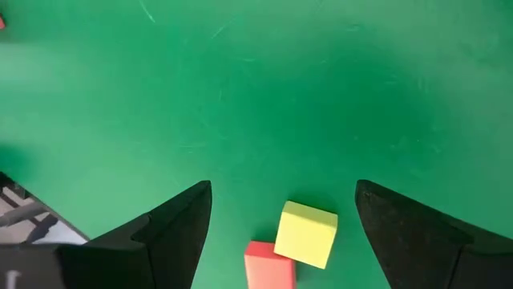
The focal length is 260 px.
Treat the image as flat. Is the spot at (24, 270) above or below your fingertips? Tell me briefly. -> In the image, the spot at (24, 270) is below the fingertips.
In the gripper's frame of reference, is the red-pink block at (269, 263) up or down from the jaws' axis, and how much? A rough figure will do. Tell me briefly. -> Shift 3 inches down.
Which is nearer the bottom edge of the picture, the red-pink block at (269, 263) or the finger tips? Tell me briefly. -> The red-pink block at (269, 263) is closer to the bottom edge than the finger tips.
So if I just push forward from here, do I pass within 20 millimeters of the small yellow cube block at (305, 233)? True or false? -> false
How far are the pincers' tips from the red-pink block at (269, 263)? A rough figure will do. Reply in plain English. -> Straight-line range from the fingertips to the red-pink block at (269, 263): 3 inches.
